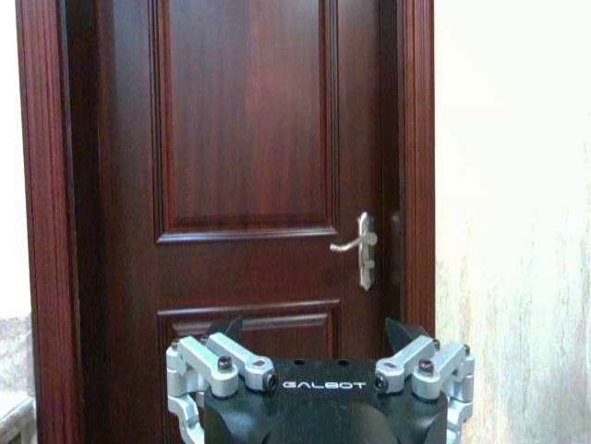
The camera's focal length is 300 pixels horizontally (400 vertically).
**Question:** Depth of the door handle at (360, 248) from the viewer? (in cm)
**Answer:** 76.1 cm

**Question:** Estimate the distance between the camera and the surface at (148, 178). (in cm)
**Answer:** 69.5 cm

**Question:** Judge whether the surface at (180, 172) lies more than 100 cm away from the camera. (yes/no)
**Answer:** no

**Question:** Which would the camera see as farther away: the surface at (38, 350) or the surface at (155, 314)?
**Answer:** the surface at (155, 314)

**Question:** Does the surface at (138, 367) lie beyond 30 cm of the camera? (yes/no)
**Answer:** yes

